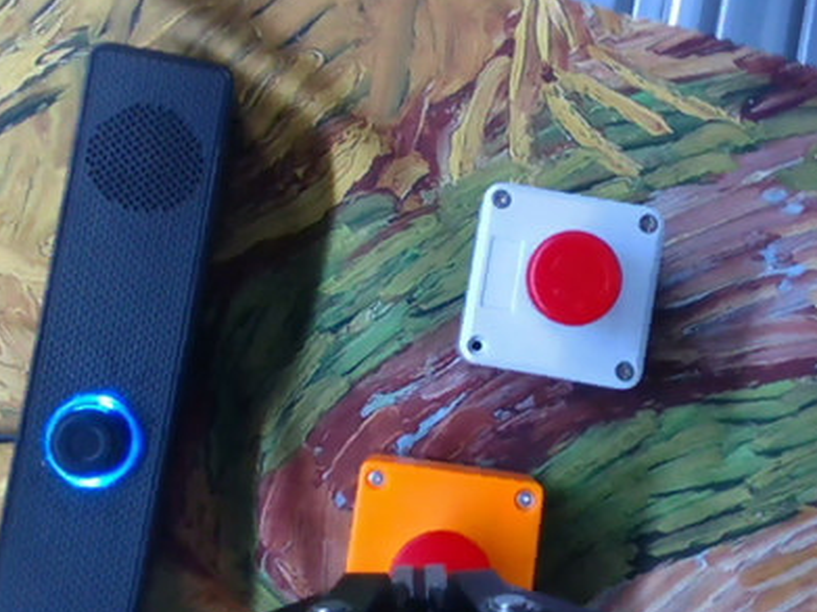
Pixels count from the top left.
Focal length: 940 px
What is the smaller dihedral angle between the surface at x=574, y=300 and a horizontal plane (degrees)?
6 degrees

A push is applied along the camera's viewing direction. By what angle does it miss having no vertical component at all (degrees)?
86 degrees

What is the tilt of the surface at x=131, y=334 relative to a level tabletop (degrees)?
3 degrees

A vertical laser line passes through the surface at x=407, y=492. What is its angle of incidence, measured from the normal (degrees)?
4 degrees

